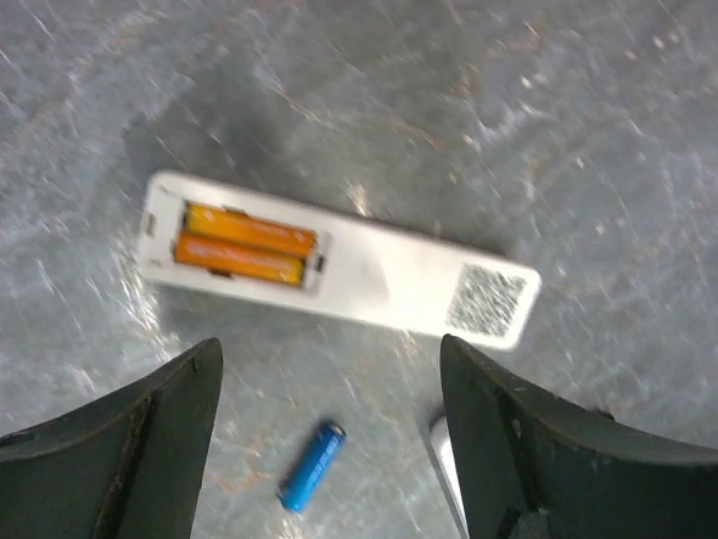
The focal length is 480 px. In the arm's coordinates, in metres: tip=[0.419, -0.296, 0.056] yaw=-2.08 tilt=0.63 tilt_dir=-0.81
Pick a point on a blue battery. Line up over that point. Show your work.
Blue battery: at (302, 483)
Going straight down, the gripper lands at: (305, 306)
Offset right in the image ~ -0.004 m
Offset up in the image ~ -0.079 m
Image right, in the arm's axes = (cos(yaw), sin(yaw)) = (cos(-2.08), sin(-2.08)) = (-0.487, -0.873)
Image up, in the arm's axes = (-sin(yaw), cos(yaw)) = (0.873, -0.487)
Move = offset right * image right + offset up * image up = -0.004 * (-0.487, -0.873) + (-0.079) * (0.873, -0.487) = (-0.067, 0.042) m
Goal = tip + move = (0.419, -0.296) + (-0.067, 0.042) = (0.352, -0.254) m
Length of the move = sqrt((-0.067)**2 + 0.042**2) = 0.079 m
Lined up before moving (within 0.02 m)? 0.079 >= 0.02, so no
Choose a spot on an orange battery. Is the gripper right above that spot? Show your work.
Orange battery: at (222, 224)
Going straight down, the gripper lands at: (305, 306)
Offset right in the image ~ -0.030 m
Offset up in the image ~ 0.037 m
Image right, in the arm's axes = (cos(yaw), sin(yaw)) = (cos(-2.08), sin(-2.08)) = (-0.487, -0.873)
Image up, in the arm's axes = (-sin(yaw), cos(yaw)) = (0.873, -0.487)
Move = offset right * image right + offset up * image up = -0.030 * (-0.487, -0.873) + 0.037 * (0.873, -0.487) = (0.047, 0.008) m
Goal = tip + move = (0.419, -0.296) + (0.047, 0.008) = (0.466, -0.288) m
Length of the move = sqrt(0.047**2 + 0.008**2) = 0.048 m
Lined up (within 0.02 m)? 0.048 >= 0.02, so no
